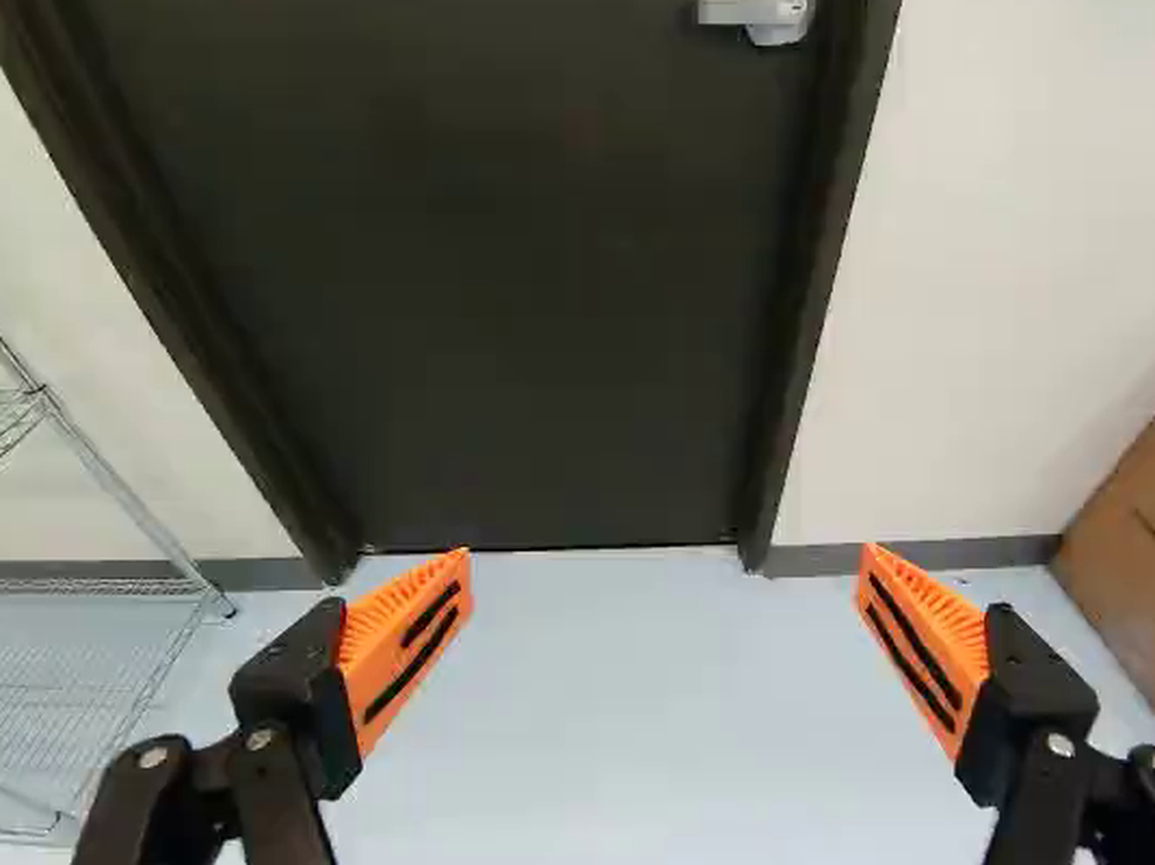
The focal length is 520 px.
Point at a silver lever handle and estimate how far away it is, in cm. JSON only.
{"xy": [775, 11], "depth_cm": 55.1}
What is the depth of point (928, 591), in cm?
14.8
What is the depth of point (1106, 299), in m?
0.78
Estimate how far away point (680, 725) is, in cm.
88.9
